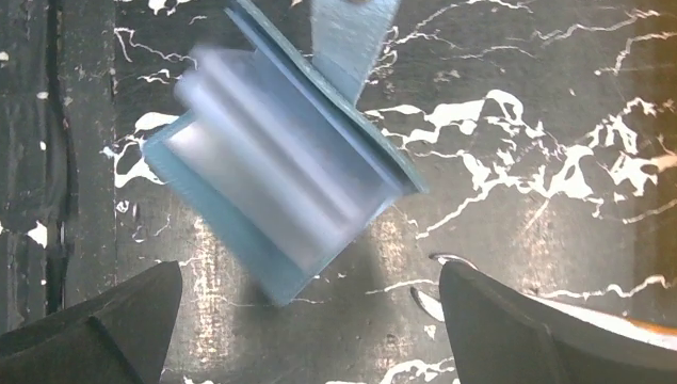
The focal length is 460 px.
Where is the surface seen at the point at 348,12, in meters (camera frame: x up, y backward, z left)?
(0.046, -0.122, -0.002)

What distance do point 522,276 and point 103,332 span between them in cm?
21.1

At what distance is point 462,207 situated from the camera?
0.804ft

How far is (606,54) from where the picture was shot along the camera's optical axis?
25.7 centimetres

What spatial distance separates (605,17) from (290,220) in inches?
7.92

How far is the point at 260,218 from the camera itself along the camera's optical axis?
9.04 inches

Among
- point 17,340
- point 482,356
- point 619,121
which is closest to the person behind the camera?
point 17,340

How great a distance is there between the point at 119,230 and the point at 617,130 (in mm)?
268

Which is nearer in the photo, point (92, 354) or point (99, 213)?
point (92, 354)

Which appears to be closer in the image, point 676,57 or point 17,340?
point 17,340

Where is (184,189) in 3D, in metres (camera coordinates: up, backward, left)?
(0.001, -0.234, 0.079)

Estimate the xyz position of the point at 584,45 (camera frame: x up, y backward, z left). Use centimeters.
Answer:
(7.8, -25.6, -13.2)

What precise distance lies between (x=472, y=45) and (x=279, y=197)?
13.1 cm

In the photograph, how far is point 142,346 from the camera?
11.2cm

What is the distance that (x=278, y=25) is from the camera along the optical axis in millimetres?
246

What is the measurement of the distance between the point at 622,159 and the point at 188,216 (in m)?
0.231

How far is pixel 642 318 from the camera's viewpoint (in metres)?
0.246

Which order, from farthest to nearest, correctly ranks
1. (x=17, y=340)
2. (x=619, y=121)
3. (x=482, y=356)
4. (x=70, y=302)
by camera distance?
1. (x=619, y=121)
2. (x=70, y=302)
3. (x=482, y=356)
4. (x=17, y=340)

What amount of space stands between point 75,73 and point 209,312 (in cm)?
14.6

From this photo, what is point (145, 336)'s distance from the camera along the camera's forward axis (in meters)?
0.114

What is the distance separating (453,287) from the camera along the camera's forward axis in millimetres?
136

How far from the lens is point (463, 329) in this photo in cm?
12.7

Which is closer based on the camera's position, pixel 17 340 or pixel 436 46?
pixel 17 340
